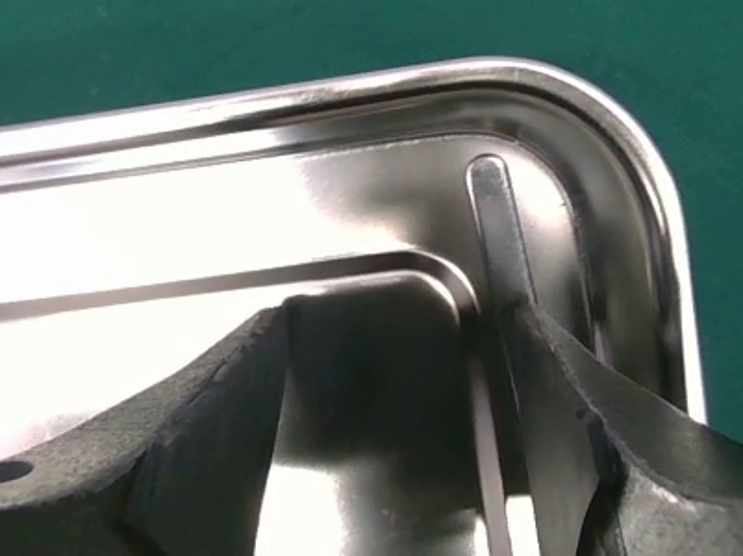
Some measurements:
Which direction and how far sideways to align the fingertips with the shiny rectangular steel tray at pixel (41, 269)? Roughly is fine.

0.07m to the left

